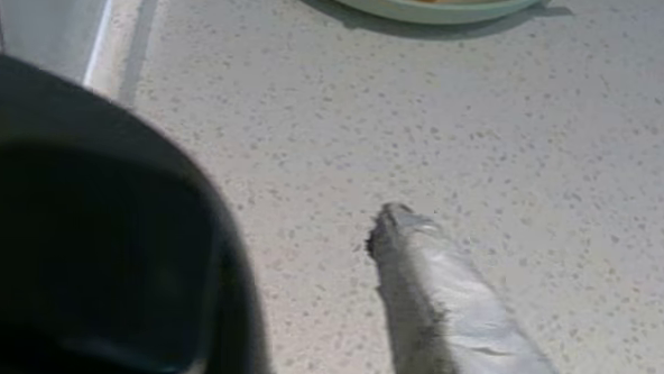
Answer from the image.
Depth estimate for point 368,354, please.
Roughly 29.0 cm.
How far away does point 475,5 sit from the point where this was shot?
Point 475,5 sits about 40.1 cm away.
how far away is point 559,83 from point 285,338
They're about 21.3 cm apart.
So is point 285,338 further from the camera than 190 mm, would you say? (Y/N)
Y
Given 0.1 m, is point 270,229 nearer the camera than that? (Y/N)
N
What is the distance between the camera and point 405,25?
Maybe 41.3 cm.
